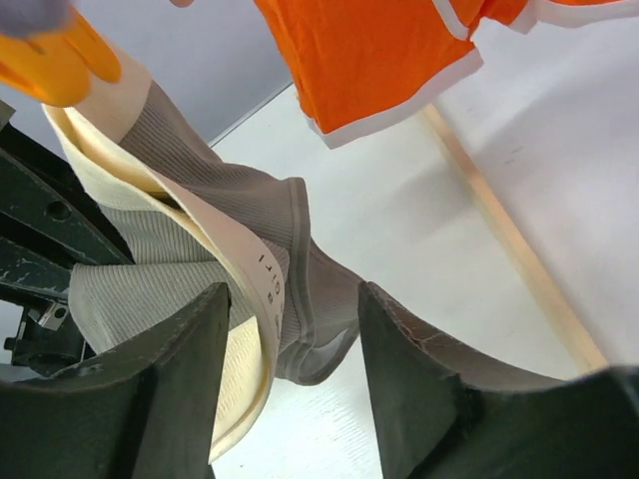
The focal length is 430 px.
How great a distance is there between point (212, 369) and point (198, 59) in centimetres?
63.9

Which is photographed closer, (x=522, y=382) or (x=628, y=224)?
(x=522, y=382)

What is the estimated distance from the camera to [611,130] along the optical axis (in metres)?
0.44

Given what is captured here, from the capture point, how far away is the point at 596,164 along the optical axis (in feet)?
1.41

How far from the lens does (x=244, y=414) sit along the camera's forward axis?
0.15 meters

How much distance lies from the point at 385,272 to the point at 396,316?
1.193 feet

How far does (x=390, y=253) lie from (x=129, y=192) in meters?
0.37

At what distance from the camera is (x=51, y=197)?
0.17 metres

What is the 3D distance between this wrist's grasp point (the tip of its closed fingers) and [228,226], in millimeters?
31

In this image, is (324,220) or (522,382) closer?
(522,382)

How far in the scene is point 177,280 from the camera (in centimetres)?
16.8

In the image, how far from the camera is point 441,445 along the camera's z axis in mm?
64

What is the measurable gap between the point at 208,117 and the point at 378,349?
0.69 meters

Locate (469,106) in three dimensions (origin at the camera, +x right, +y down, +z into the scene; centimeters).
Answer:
(17.7, -15.8, 52.0)

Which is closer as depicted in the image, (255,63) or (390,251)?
(390,251)

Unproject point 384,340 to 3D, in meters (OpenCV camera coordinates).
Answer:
(0.015, 0.024, 0.103)

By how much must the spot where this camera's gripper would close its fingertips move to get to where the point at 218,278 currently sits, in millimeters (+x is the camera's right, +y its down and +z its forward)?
(-30, -2, 17)

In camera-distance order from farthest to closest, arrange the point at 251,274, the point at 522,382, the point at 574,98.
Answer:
the point at 574,98
the point at 251,274
the point at 522,382

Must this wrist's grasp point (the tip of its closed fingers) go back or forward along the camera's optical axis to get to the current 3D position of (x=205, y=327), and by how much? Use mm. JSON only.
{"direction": "back", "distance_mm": 42}

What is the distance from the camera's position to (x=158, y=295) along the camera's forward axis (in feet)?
0.56

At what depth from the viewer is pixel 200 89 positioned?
2.253 ft

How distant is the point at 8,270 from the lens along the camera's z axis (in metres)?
0.17

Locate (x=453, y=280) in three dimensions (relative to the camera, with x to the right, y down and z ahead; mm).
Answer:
(133, 41, 435)

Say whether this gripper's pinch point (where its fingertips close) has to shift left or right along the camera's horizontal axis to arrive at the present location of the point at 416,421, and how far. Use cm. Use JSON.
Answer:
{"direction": "right", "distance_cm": 2.7}

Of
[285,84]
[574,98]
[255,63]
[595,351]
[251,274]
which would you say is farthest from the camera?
[285,84]

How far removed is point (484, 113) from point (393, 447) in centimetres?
48.8

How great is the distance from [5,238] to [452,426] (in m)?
0.18
